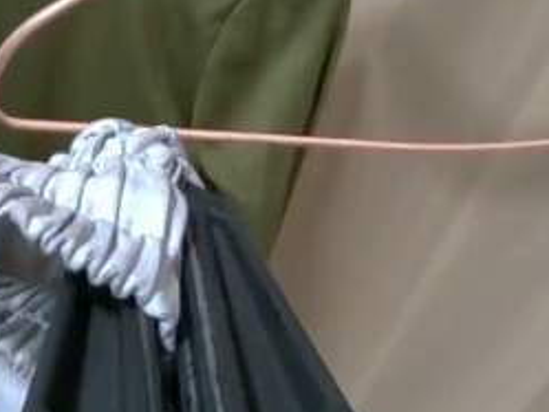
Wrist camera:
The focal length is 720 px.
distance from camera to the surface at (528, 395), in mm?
628

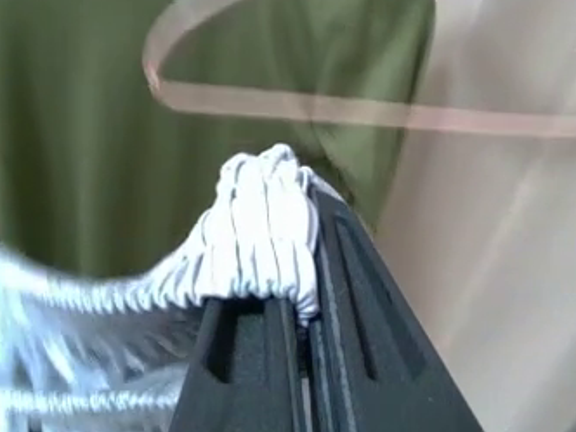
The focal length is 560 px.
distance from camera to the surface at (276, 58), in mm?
515

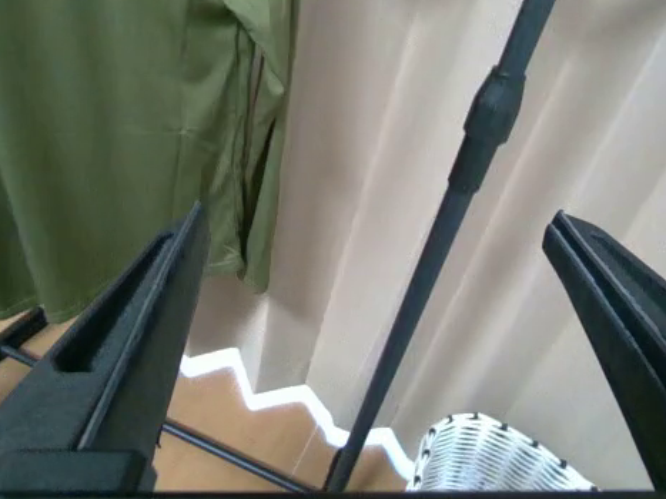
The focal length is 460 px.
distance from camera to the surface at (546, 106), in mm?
538

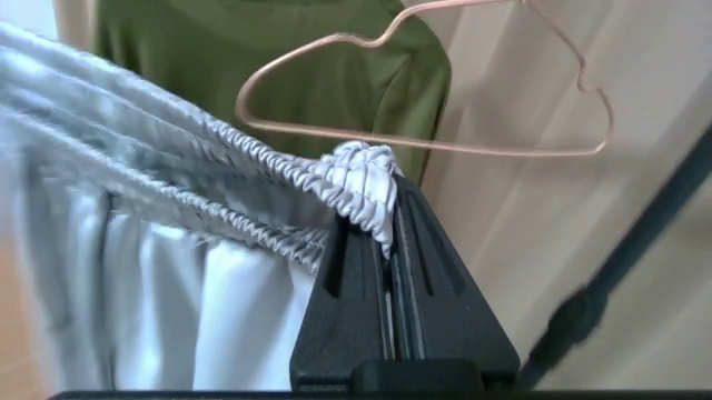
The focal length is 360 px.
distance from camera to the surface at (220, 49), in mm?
433

